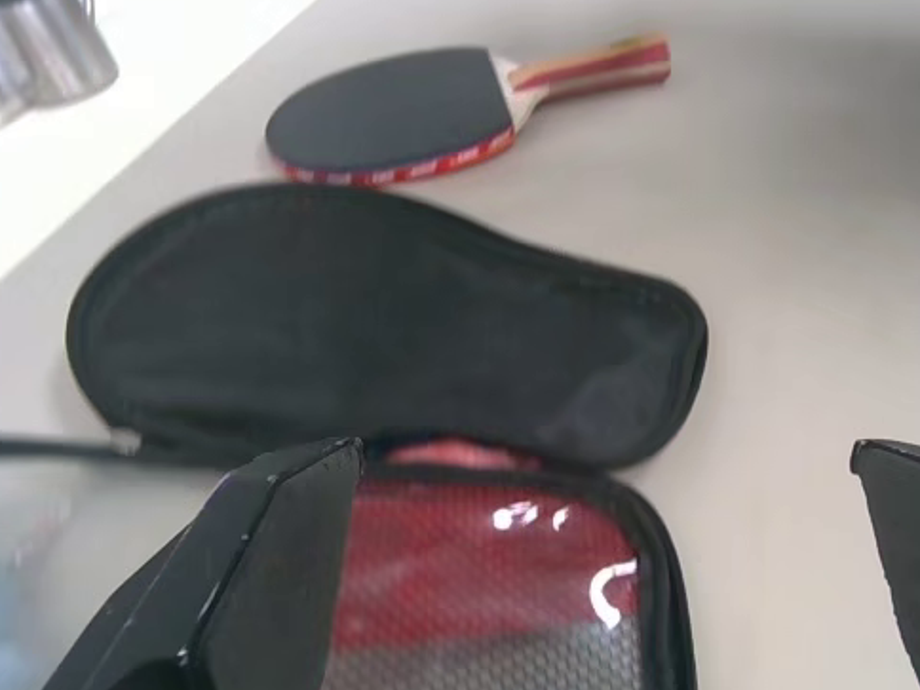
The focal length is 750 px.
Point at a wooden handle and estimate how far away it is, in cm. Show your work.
Position in the image: (639, 61)
Edges: (508, 80), (668, 56)
Size in the image = √((668 − 508)² + (80 − 56)²) = 162 px
Physical size ≈ 9.6 cm
Depth = focal length × physical size / size in the image = 750 × 9.6 / 162 = 44.4 cm
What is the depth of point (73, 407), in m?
0.30
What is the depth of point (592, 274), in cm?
31.2
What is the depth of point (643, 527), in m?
0.22
